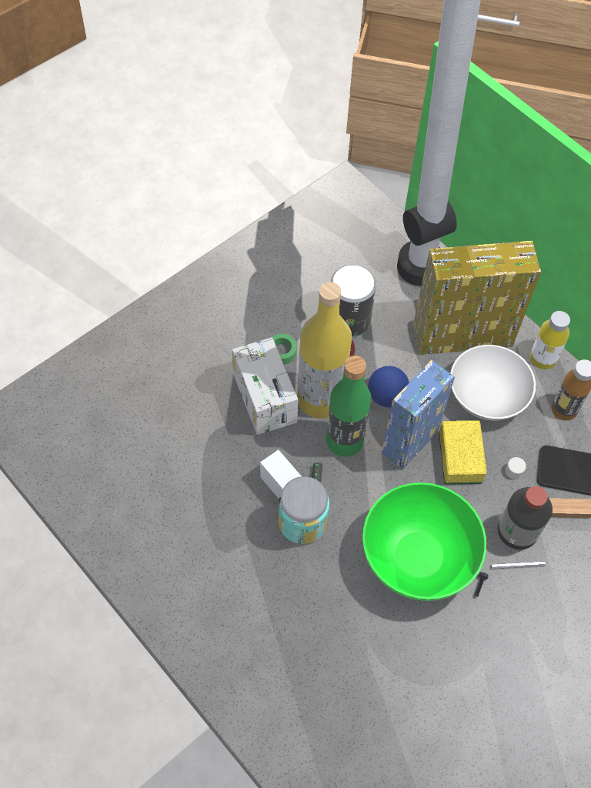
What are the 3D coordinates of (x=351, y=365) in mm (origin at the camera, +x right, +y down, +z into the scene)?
(78, -39, 1469)

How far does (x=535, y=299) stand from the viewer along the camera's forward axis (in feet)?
6.980

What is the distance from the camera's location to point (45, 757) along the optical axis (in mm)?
2200

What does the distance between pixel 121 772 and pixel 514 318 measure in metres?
1.258

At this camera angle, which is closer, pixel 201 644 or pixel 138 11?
pixel 201 644

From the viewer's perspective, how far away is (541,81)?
262.5cm

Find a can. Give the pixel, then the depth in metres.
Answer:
(355, 296), 1.674 metres

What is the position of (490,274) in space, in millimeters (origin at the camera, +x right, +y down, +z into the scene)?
(292, -179, 1575)

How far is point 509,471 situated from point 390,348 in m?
0.289

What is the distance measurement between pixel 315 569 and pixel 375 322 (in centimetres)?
45.3

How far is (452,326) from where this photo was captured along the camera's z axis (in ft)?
5.532

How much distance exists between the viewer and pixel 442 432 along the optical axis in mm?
1648

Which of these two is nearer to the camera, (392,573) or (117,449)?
(392,573)

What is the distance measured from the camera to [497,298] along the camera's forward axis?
5.350 ft

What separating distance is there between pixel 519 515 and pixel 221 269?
67.6 centimetres

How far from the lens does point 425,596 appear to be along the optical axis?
1.520 meters

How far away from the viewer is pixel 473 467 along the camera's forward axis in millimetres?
1609
